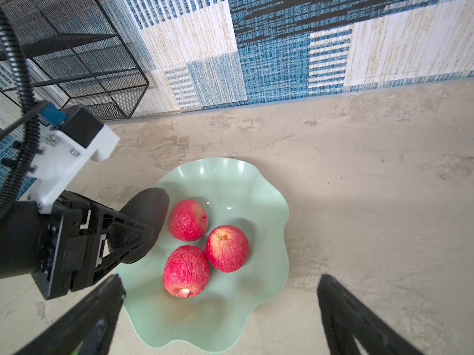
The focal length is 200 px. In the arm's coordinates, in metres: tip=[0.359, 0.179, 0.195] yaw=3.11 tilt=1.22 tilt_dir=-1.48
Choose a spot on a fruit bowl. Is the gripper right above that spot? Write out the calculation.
Fruit bowl: pixel (204, 321)
Spot straight below the gripper: (266, 332)
Error right in the picture ≈ -0.059 m
Error up in the picture ≈ 0.008 m
Picture right, in the arm's axes = (cos(yaw), sin(yaw)) = (cos(3.11), sin(3.11)) = (-1.000, 0.032)
Picture up, in the arm's axes = (-sin(yaw), cos(yaw)) = (-0.032, -1.000)
Move = error right × picture right + error up × picture up = -0.059 × (-1.000, 0.032) + 0.008 × (-0.032, -1.000) = (0.059, -0.010) m
New position = tip + move = (0.359, 0.179) + (0.059, -0.010) = (0.418, 0.169) m
Distance to move = √(0.059² + (-0.010)²) = 0.060 m
Lined up (within 0.02 m)? 0.060 ≥ 0.02, so no
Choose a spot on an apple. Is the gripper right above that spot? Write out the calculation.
Apple: pixel (186, 268)
Spot straight below the gripper: (266, 332)
Error right in the picture ≈ -0.080 m
Error up in the picture ≈ 0.057 m
Picture right, in the arm's axes = (cos(yaw), sin(yaw)) = (cos(3.11), sin(3.11)) = (-1.000, 0.032)
Picture up, in the arm's axes = (-sin(yaw), cos(yaw)) = (-0.032, -1.000)
Move = error right × picture right + error up × picture up = -0.080 × (-1.000, 0.032) + 0.057 × (-0.032, -1.000) = (0.078, -0.060) m
New position = tip + move = (0.359, 0.179) + (0.078, -0.060) = (0.437, 0.119) m
Distance to move = √(0.078² + (-0.060)²) = 0.098 m
Lined up (within 0.02 m)? 0.098 ≥ 0.02, so no
